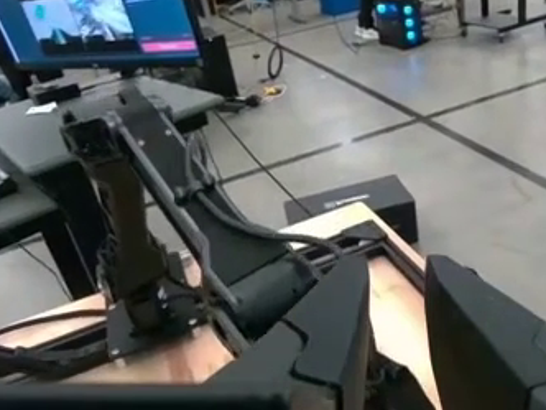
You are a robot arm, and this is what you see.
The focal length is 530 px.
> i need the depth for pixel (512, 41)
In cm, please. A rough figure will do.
457cm
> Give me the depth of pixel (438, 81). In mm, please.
4043mm
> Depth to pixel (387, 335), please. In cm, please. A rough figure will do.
70cm
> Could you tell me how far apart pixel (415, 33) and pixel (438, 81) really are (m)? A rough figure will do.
1.07m
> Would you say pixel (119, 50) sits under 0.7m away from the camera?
no
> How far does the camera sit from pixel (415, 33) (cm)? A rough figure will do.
489cm
